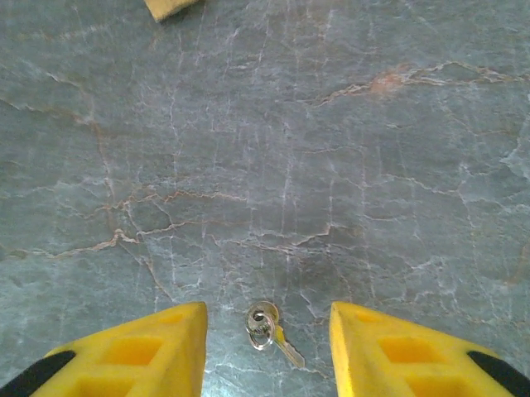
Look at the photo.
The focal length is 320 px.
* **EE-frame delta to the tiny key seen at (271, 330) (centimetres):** 0 to the right; 5 down; 4 forward
